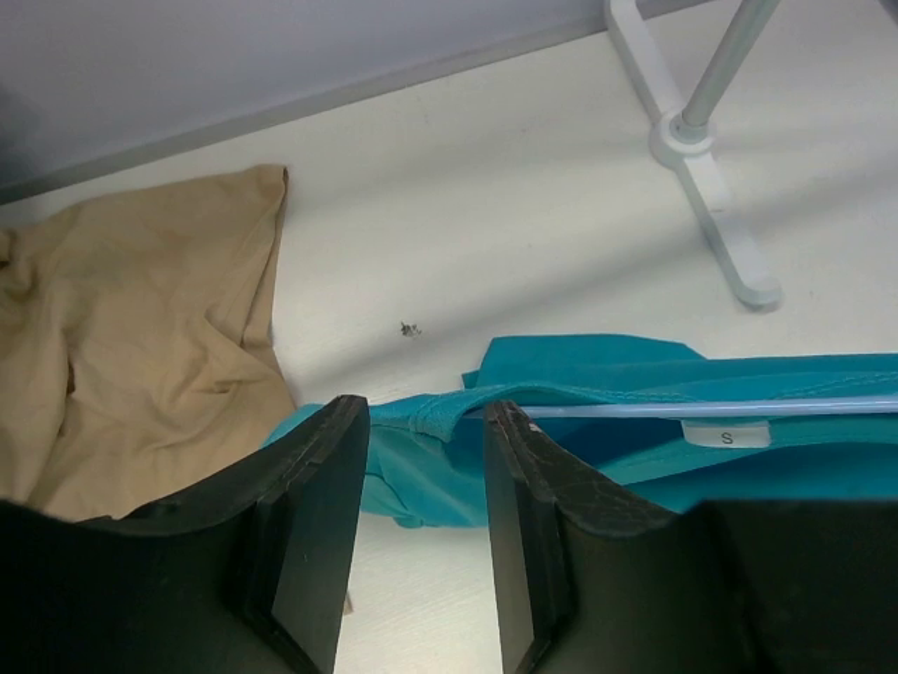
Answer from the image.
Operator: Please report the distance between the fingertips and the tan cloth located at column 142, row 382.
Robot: roughly 42.2 cm
